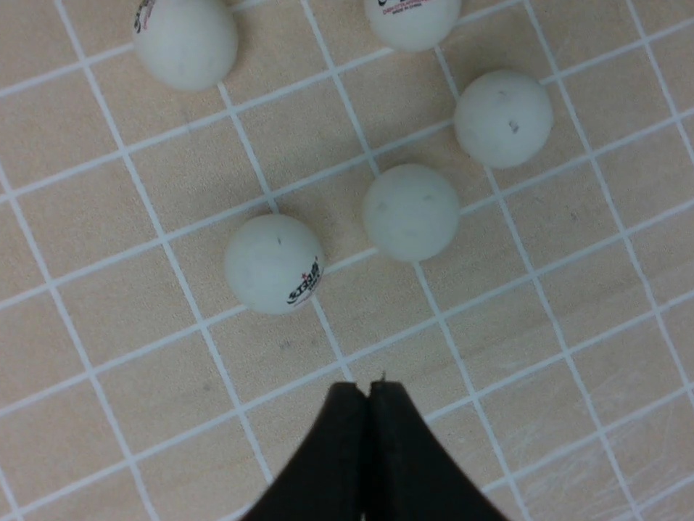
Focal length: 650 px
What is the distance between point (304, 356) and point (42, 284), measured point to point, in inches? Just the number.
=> 4.4
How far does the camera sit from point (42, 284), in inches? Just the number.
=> 10.6
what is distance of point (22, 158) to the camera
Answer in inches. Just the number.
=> 10.6
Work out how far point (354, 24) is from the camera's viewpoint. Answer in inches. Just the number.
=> 11.5
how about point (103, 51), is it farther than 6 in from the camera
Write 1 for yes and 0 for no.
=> 1
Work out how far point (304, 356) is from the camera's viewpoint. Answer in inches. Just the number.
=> 11.1
